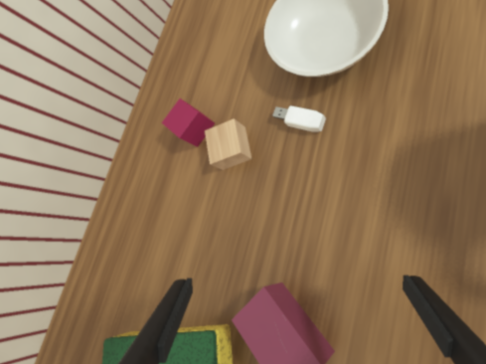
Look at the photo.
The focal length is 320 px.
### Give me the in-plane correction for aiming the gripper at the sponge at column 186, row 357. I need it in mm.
66mm to the left, then 85mm down

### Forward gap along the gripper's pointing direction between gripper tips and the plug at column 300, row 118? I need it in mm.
roughly 112mm

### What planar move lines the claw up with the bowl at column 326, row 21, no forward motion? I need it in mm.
34mm to the right, then 137mm up

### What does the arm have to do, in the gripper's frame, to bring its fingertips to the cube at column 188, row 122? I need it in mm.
80mm to the left, then 55mm up, then 132mm forward

